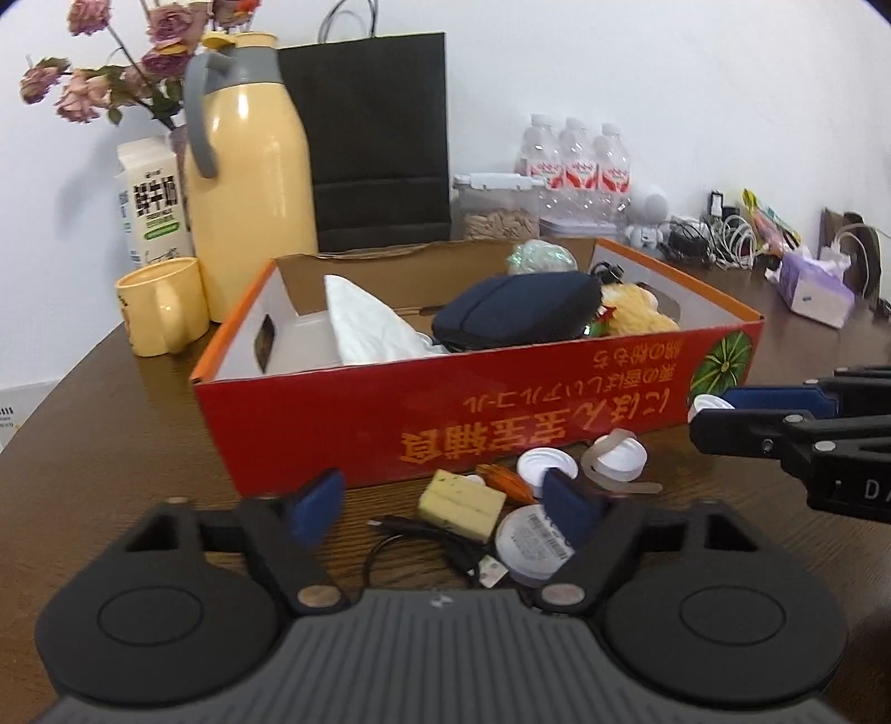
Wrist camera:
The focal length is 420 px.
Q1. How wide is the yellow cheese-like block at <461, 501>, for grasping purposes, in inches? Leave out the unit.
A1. 1.3

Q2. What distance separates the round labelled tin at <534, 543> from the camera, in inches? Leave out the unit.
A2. 6.1

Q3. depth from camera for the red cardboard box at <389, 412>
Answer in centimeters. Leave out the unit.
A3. 17.6

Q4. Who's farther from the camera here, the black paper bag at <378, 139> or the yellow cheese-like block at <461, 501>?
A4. black paper bag

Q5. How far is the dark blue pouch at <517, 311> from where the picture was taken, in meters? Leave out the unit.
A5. 0.226

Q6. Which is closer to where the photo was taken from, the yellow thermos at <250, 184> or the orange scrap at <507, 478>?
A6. orange scrap

